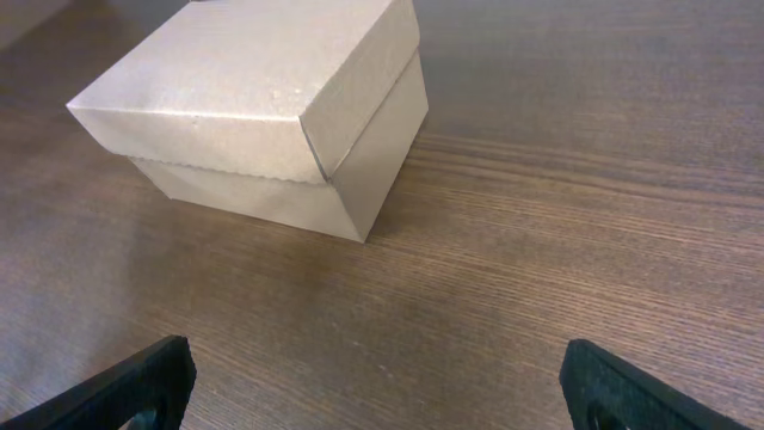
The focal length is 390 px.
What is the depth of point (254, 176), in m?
0.236
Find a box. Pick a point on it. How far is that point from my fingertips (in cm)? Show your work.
Where the fingertips would meet: at (377, 356), depth ~ 9.5 cm
Box: at (260, 105), depth ~ 19.0 cm
Ahead = object depth - fingertip depth = 19.0 - 9.5 = 9.5 cm
Right of the fingertips ~ -5.8 cm
Down from the fingertips ~ -8.8 cm
Straight-line distance = sqrt(ahead**2 + right**2 + down**2) = sqrt(9.5**2 + (-5.8)**2 + (-8.8)**2) = 14.2 cm
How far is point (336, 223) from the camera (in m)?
0.248
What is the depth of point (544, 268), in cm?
21.5
